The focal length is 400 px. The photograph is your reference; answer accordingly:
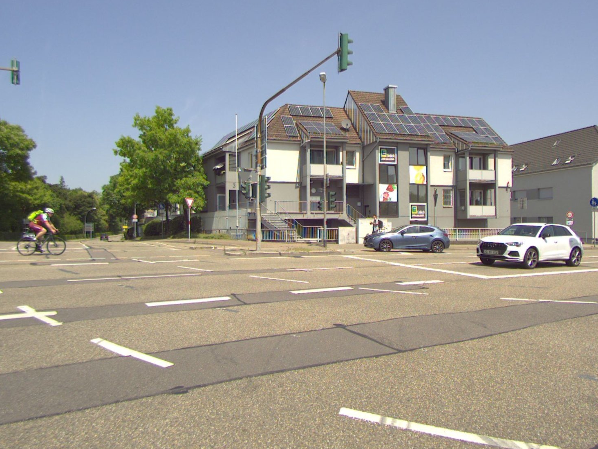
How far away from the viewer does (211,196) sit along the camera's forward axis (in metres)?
38.4

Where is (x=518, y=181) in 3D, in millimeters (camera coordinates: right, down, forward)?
(26985, -5063, 50525)

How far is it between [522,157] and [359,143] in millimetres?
29170

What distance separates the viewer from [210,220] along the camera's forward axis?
127 ft

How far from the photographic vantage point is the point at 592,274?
40.0 feet

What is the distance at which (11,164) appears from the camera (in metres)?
53.5

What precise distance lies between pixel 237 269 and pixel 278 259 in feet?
10.7

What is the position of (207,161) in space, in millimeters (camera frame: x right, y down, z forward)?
(-9064, -5923, 39296)

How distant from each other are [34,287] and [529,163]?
54.3 metres

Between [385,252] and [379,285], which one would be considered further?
[385,252]

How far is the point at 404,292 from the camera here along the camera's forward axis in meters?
8.45

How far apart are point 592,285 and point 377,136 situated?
2370cm

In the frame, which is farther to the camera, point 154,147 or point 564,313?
point 154,147

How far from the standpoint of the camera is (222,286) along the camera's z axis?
852cm

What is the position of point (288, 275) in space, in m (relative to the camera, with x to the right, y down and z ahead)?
(-0.28, 1.25, 10.32)

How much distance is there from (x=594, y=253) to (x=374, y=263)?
13601 millimetres

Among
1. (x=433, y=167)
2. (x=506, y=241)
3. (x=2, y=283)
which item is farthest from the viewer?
(x=433, y=167)

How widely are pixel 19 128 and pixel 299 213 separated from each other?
45.4m

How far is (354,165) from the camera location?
113 feet

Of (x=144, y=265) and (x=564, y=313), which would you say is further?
(x=144, y=265)

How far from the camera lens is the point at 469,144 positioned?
118 ft

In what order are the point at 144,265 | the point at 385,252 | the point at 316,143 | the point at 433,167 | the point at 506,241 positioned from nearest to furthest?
1. the point at 144,265
2. the point at 506,241
3. the point at 385,252
4. the point at 316,143
5. the point at 433,167

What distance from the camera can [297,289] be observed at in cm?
837
